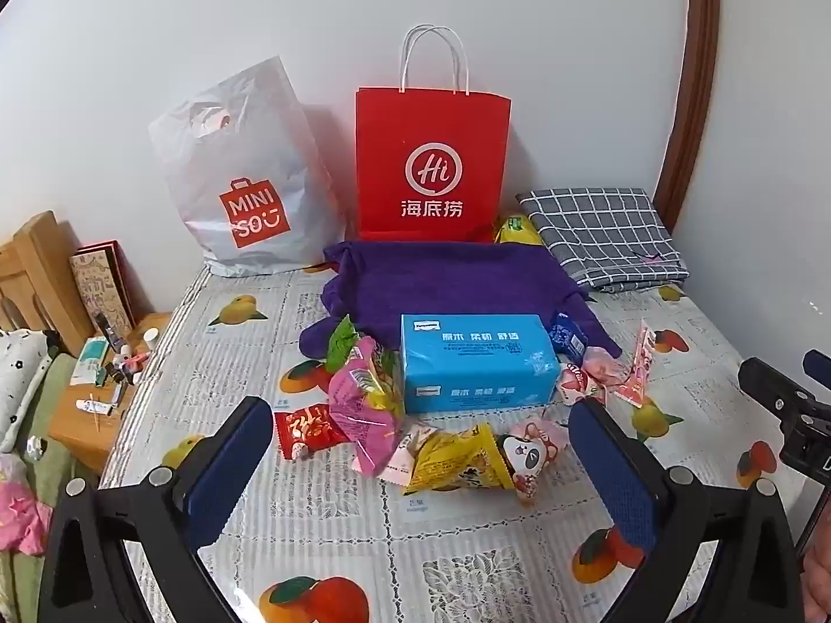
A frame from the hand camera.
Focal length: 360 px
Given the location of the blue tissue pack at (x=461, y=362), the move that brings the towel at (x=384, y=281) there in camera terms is 9.1cm right, 8.4cm down and 20.1cm back.
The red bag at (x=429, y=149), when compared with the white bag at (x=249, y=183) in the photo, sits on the right.
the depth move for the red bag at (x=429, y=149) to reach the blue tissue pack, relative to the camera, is closer
